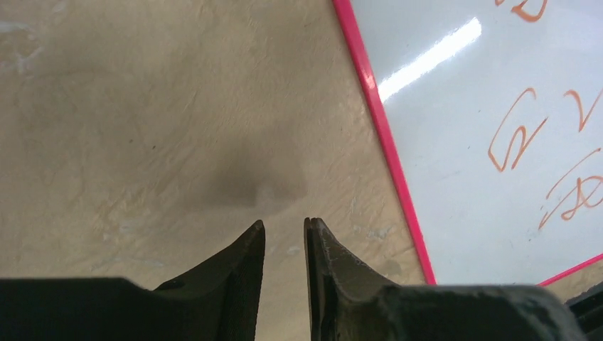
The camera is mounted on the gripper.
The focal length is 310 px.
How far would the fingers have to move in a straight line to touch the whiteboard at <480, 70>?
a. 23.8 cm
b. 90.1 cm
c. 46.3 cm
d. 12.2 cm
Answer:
d. 12.2 cm
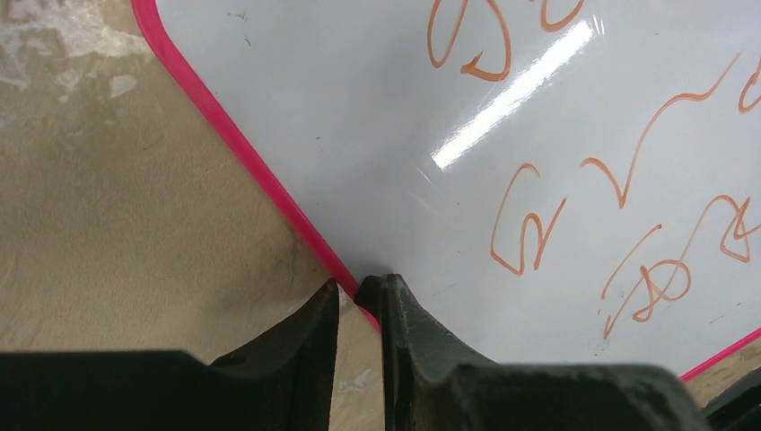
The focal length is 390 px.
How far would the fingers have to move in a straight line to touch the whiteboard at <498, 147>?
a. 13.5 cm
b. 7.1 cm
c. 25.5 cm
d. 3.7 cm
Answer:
b. 7.1 cm
